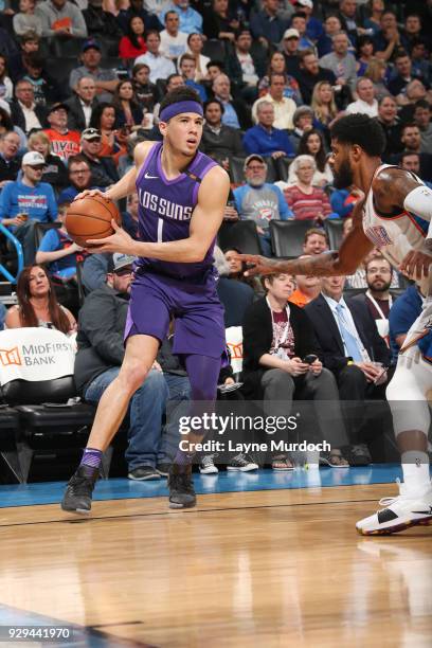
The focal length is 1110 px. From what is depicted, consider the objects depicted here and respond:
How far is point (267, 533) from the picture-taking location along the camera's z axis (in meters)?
5.02

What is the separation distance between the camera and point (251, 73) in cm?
1505

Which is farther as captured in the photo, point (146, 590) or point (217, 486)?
point (217, 486)

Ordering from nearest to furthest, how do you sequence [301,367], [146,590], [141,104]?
[146,590]
[301,367]
[141,104]

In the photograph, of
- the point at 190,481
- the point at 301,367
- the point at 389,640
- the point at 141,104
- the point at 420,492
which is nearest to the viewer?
the point at 389,640

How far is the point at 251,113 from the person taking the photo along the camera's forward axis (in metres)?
14.0

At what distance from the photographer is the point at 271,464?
8.03 metres

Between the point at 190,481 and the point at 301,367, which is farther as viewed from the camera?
the point at 301,367

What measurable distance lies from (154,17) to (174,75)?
7.46 ft

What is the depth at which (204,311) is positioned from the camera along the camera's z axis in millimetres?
5863

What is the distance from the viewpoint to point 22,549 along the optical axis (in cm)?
470

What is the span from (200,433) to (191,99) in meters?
1.78

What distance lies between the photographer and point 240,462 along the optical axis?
7941 millimetres

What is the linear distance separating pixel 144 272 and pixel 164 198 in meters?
0.41

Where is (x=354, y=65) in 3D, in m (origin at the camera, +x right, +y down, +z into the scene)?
(2.00, -3.74, 16.03)

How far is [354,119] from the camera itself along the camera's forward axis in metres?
5.16

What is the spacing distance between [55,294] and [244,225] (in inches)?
94.5

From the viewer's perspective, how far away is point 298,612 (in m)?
3.41

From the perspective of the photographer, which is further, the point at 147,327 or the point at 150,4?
the point at 150,4

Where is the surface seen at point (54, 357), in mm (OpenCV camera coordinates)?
(-1138, 235, 7812)

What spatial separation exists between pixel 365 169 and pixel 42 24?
9388 mm

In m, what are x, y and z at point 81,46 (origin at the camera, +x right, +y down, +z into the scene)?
(-1.69, -3.47, 13.84)

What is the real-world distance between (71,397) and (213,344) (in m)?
2.32
